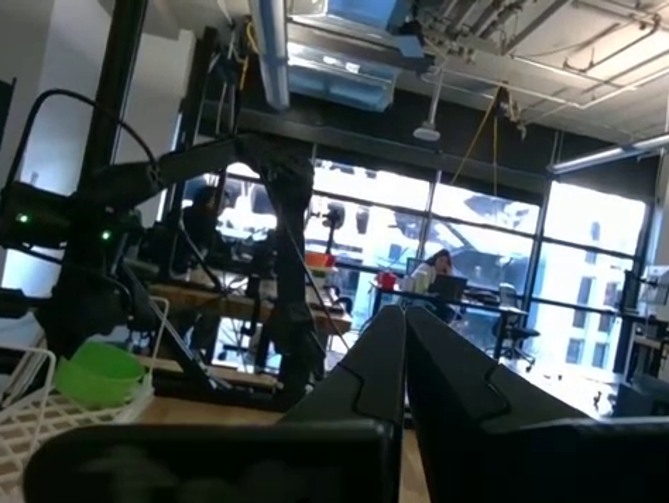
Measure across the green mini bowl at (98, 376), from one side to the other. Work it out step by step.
Real size ≈ 9.6 cm
Edge pixels: (86, 405), (110, 344)
Size in pixels = √((110 - 86)² + (405 - 344)²) = 66 px
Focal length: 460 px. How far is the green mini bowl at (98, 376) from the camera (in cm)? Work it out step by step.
Depth = focal length · real size / size in pixels = 460 · 9.6 / 66 = 66.9 cm
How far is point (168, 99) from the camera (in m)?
3.794
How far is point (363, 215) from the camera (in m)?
4.681
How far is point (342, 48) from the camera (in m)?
3.793
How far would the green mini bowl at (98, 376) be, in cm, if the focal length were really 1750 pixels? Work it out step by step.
Depth = focal length · real size / size in pixels = 1750 · 9.6 / 66 = 254.5 cm
